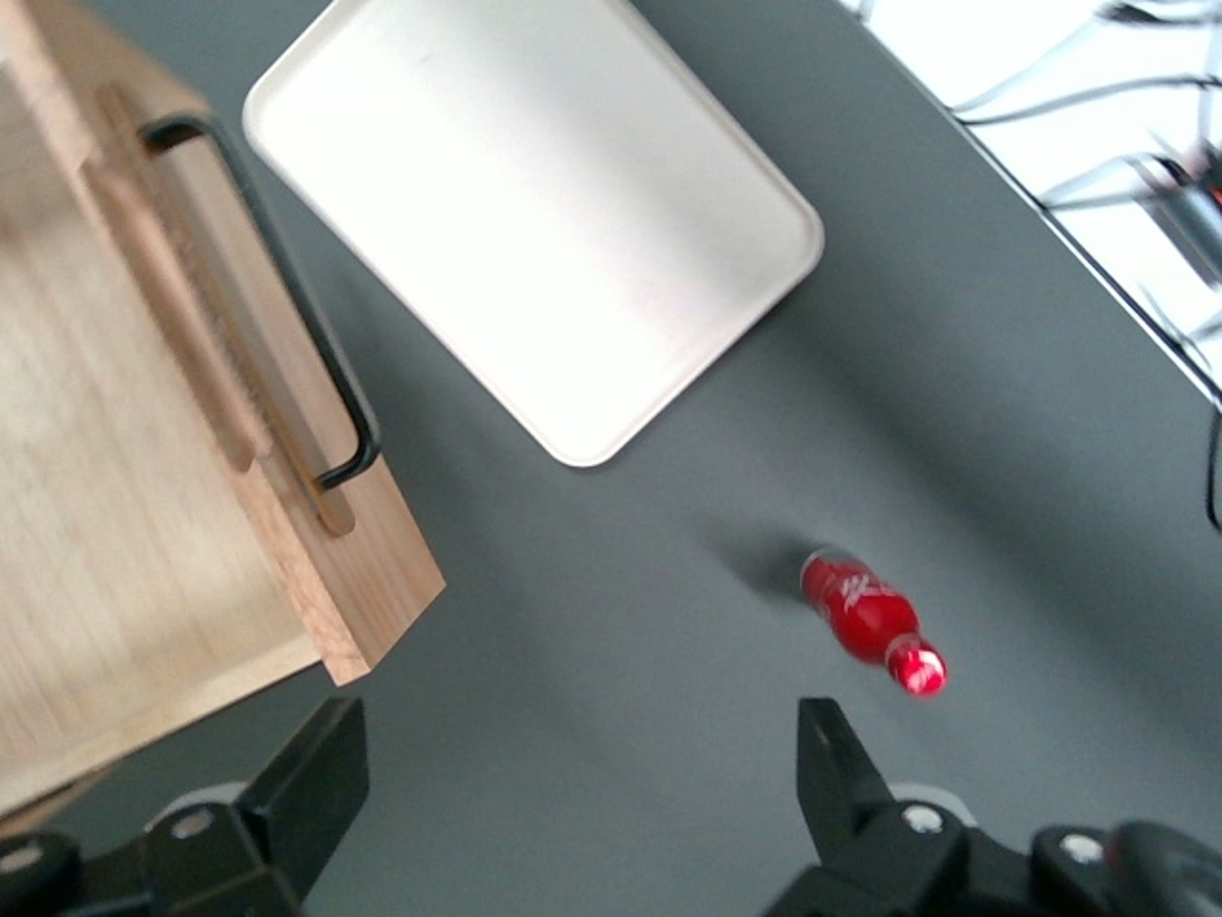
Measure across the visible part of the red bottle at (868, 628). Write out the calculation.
Physical span ≈ 4.8 cm
Edge pixels: (848, 650), (900, 597)
Span in pixels = sqrt((900 - 848)^2 + (650 - 597)^2) = 74 px
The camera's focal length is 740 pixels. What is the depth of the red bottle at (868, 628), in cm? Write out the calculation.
Distance from the camera = focal length * physical span / span in pixels = 740 * 4.8 / 74 = 48.0 cm
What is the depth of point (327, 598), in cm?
28.6
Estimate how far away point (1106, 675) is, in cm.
60.0
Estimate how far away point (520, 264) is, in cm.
56.5
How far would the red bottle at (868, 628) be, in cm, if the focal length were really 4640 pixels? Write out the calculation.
Distance from the camera = focal length * physical span / span in pixels = 4640 * 4.8 / 74 = 301.0 cm
